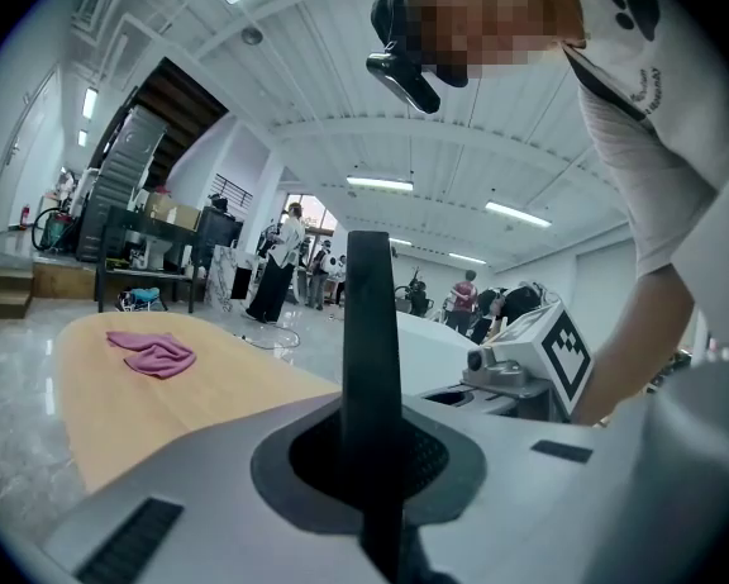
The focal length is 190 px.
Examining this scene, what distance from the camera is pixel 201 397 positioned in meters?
0.253

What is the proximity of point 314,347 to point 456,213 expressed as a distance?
151.61 inches

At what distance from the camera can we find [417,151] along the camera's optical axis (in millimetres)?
2400

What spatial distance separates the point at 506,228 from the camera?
9.948 feet

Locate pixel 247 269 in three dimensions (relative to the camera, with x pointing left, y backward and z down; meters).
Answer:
(1.533, -2.264, -0.308)

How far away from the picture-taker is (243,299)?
229.8cm

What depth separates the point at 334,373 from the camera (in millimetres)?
1489

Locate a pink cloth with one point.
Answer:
(151, 354)

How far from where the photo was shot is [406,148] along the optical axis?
2.407m

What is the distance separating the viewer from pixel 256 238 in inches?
107.37

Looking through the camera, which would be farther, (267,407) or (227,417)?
(267,407)

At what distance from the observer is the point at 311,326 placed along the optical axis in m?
2.756

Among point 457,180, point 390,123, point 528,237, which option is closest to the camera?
point 390,123

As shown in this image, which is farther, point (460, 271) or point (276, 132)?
point (460, 271)

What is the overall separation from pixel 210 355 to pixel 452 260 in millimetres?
5378

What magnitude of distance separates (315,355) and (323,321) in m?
1.599

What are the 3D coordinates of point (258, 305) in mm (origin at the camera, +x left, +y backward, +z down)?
(1298, -2161, 166)

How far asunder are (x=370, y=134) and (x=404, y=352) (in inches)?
113.05
